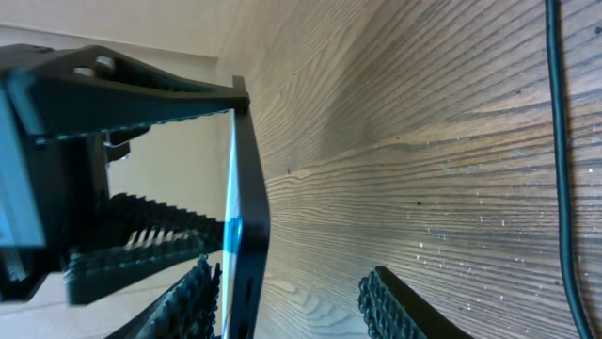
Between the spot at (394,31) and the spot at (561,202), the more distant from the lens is the spot at (394,31).
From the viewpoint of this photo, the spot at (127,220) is 17.2 centimetres away.
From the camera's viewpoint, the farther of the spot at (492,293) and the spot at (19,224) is the spot at (492,293).
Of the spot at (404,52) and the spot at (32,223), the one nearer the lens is the spot at (32,223).
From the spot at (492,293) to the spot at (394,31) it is 19.7 centimetres.
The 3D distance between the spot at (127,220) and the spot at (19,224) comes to 6.0 centimetres.
